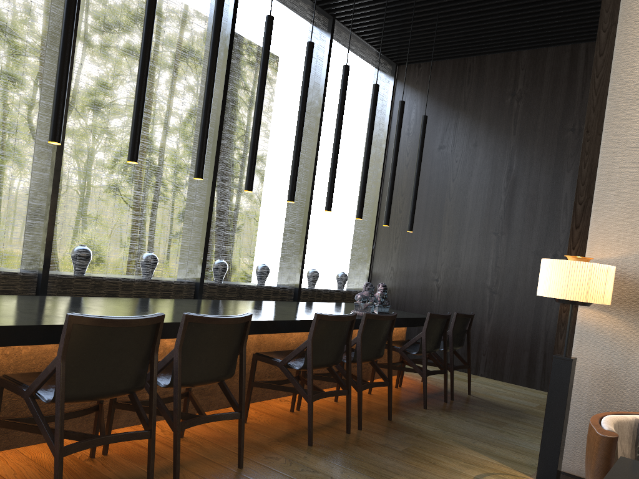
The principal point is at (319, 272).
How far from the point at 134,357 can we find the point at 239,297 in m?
3.34

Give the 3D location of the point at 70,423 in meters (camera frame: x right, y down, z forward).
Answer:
(-1.37, 0.83, 3.05)

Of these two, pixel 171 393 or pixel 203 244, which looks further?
pixel 203 244

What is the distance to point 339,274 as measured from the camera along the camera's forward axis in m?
7.18

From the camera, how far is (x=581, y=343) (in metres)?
3.26

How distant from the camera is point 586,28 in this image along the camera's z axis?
5874 millimetres

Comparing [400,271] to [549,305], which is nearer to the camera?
[549,305]

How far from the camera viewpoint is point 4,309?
2.83 metres

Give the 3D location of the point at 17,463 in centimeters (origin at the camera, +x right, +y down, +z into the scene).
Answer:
(-145, 92, 265)

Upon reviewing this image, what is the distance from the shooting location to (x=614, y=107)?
10.6ft

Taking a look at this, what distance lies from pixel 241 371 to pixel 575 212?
217cm

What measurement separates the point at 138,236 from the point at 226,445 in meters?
2.21

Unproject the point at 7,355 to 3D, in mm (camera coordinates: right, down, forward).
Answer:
(-1548, 416, 2744)

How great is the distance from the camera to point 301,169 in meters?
6.52

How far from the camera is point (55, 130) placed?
282 cm

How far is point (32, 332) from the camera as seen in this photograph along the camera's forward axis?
8.17ft

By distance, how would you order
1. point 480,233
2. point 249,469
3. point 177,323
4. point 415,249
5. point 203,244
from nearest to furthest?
point 249,469 → point 177,323 → point 203,244 → point 480,233 → point 415,249

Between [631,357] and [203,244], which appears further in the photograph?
[203,244]

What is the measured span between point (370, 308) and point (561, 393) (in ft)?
7.05

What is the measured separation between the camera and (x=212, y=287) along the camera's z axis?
215 inches

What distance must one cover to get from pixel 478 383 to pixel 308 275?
91.0 inches

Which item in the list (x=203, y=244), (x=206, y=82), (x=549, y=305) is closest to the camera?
(x=206, y=82)

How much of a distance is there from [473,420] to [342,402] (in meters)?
1.09
